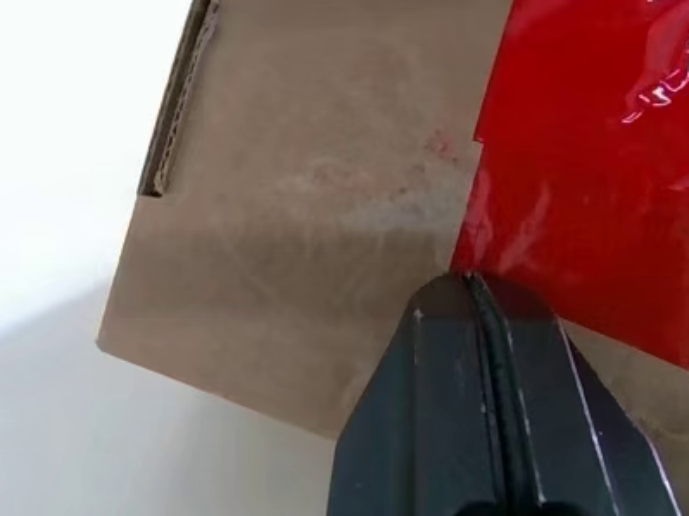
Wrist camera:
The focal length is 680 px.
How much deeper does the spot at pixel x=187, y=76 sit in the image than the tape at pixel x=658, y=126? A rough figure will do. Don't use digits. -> twenty-five millimetres
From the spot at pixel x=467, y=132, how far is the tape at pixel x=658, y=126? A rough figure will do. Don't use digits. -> twenty-seven millimetres
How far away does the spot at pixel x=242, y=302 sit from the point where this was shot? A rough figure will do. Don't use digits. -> one hundred eight millimetres
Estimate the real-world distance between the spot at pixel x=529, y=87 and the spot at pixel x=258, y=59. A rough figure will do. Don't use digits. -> forty-three millimetres
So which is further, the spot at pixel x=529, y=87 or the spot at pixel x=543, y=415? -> the spot at pixel x=529, y=87
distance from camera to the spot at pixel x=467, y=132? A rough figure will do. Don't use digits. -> ninety-eight millimetres
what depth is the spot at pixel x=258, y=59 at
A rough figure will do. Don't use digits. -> one hundred nine millimetres
